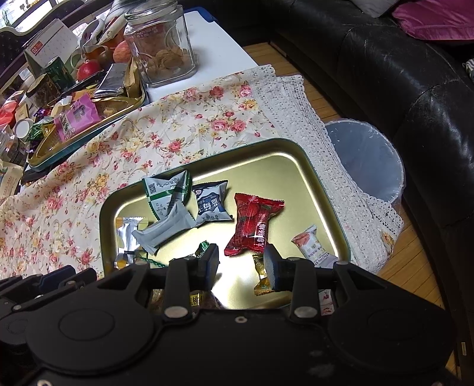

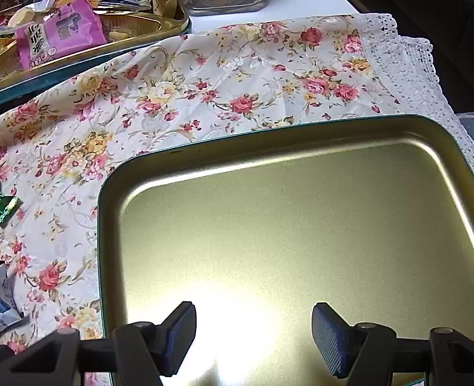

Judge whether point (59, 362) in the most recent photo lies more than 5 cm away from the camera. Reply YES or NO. YES
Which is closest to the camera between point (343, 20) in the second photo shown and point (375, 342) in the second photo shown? Looks like point (375, 342) in the second photo shown.
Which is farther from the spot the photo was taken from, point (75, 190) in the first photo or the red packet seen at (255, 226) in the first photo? That would be point (75, 190) in the first photo.
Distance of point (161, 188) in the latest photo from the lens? Looks like 28.5 cm.
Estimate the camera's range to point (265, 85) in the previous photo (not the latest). Close to 37.0 cm.
